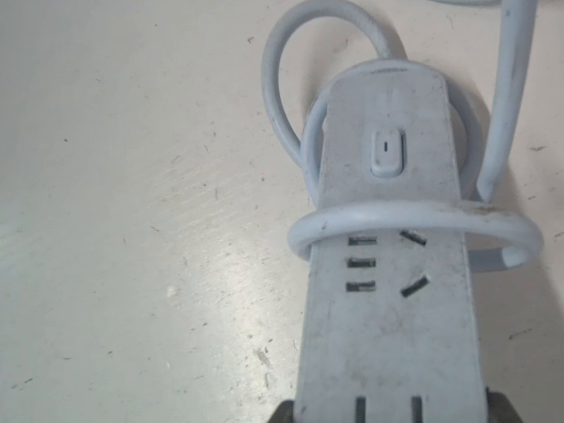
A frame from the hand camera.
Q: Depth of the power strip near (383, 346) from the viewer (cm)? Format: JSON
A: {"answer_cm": 8.7}
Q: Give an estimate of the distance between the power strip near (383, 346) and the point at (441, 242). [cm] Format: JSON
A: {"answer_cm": 3.0}
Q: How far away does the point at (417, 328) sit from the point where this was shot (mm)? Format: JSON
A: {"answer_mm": 87}
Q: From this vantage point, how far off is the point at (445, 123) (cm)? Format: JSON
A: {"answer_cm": 11.3}
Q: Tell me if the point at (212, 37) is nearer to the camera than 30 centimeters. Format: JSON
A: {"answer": true}
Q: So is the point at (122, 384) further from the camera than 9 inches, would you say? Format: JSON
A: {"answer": false}
